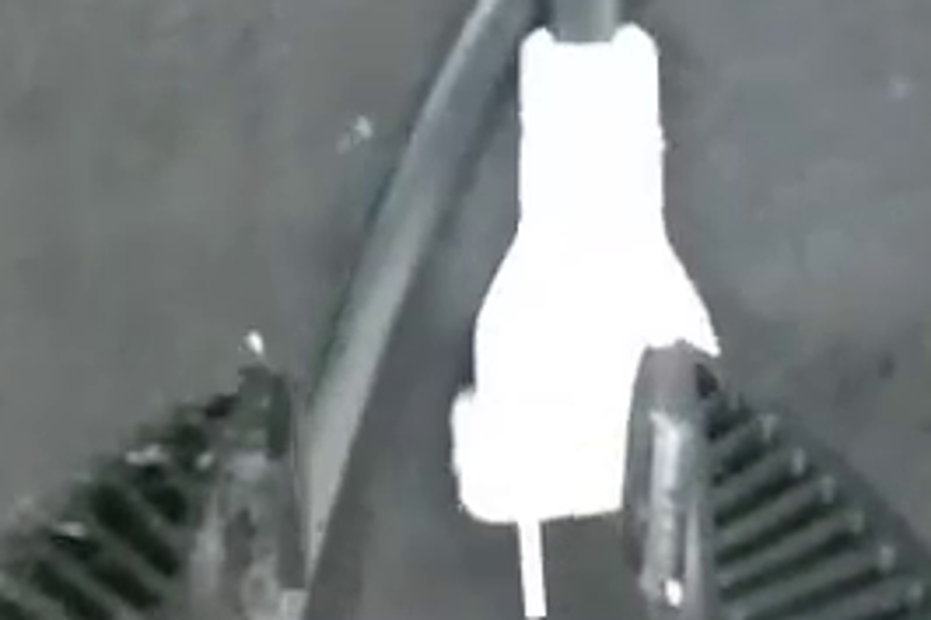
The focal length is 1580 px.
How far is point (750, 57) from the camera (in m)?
0.12
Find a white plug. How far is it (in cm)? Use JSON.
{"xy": [589, 292], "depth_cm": 12.8}
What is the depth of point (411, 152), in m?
0.13
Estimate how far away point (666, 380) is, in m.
0.12
